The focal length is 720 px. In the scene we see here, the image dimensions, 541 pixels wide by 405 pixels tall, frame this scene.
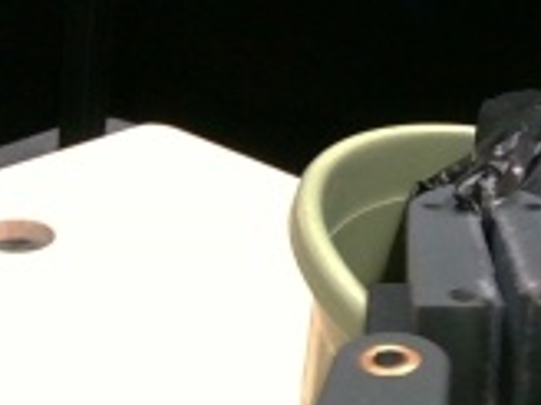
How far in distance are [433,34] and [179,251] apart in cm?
100.9

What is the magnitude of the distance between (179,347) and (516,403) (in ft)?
1.310

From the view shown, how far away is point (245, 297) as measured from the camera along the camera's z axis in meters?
0.520

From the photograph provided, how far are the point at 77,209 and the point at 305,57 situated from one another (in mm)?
1071

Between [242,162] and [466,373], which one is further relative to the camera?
[242,162]

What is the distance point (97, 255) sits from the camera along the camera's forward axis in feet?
1.777

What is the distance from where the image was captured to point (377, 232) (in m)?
0.295

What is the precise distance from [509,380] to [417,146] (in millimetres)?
225

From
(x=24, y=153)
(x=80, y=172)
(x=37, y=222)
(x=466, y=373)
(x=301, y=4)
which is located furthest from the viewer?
(x=24, y=153)

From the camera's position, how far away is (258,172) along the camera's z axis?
0.709m

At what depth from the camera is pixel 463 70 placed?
1399 millimetres

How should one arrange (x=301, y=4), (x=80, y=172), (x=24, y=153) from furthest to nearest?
1. (x=24, y=153)
2. (x=301, y=4)
3. (x=80, y=172)

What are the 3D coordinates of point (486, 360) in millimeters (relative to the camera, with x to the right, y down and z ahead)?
(25, 18, 79)

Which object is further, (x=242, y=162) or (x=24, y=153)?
(x=24, y=153)

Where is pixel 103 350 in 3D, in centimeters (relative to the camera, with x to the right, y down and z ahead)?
(-9.5, 8.8, 45.0)

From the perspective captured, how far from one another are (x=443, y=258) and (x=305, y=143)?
5.193 ft

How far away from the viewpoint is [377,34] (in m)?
1.477

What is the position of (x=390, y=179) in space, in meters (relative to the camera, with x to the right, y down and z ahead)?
(0.050, -0.010, 0.292)

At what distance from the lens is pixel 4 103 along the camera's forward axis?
1755mm

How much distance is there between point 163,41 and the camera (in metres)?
1.791

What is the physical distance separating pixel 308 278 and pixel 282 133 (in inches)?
59.29

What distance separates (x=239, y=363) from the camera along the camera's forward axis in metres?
0.455
